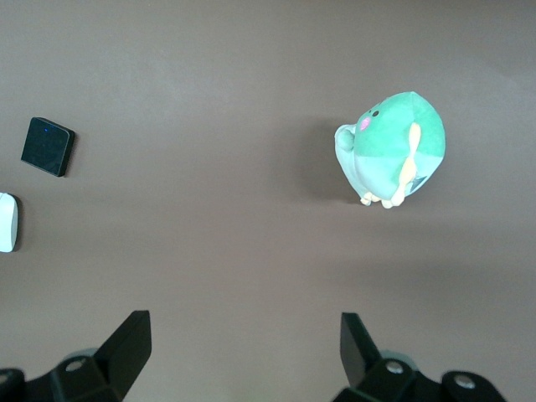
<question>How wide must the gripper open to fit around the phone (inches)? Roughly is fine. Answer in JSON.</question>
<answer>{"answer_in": 3}</answer>
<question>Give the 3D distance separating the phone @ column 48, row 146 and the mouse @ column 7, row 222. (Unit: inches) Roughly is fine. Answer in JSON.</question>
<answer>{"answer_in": 6}</answer>
